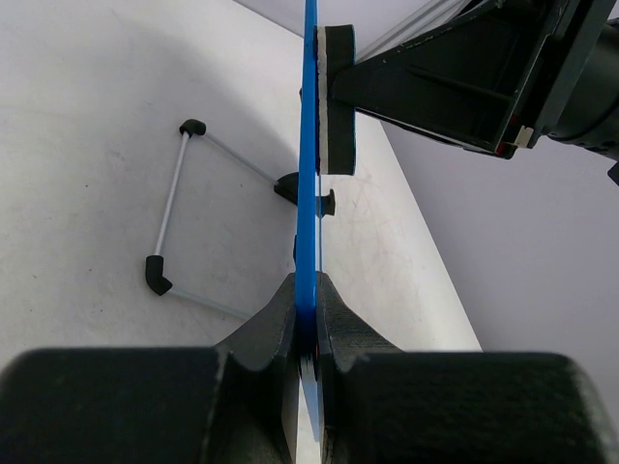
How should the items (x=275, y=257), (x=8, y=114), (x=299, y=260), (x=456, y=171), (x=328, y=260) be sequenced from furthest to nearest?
(x=456, y=171) > (x=328, y=260) > (x=275, y=257) > (x=8, y=114) > (x=299, y=260)

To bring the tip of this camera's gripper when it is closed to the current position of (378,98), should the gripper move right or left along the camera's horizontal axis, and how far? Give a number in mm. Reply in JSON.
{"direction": "right", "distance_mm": 32}

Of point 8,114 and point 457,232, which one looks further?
point 457,232

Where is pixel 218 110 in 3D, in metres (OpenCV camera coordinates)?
(-0.091, -0.121, 0.360)

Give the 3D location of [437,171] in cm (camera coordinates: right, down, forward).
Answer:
(26.0, -13.9, 79.1)

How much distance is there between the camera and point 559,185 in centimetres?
69.4

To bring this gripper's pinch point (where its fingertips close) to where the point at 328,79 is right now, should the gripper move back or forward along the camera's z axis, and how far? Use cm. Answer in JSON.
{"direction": "forward", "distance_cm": 2.8}

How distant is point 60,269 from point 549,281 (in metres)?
0.795

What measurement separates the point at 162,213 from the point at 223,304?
0.253 feet

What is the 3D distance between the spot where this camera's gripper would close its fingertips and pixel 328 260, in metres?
0.265

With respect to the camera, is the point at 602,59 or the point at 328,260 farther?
the point at 328,260

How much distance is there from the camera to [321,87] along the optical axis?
0.584 ft

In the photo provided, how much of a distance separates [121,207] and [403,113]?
179 millimetres

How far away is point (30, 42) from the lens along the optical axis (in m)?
0.233

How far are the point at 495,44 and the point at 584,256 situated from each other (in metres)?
0.680

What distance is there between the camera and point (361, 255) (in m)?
0.481

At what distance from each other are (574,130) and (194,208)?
24.7 centimetres

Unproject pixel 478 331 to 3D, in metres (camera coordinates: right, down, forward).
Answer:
(0.351, 0.198, 0.803)

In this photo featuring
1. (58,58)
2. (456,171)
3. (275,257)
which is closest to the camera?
(58,58)

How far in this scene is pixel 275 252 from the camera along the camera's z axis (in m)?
0.345

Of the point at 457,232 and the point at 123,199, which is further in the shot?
the point at 457,232

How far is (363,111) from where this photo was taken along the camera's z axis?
0.661 ft

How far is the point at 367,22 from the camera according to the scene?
0.716 metres

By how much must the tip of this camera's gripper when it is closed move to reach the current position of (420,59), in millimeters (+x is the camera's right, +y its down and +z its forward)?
(51, -99, 23)

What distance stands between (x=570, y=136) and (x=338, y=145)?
128 millimetres

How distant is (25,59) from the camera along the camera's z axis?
226 mm

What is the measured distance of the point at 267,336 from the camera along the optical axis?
3.35 inches
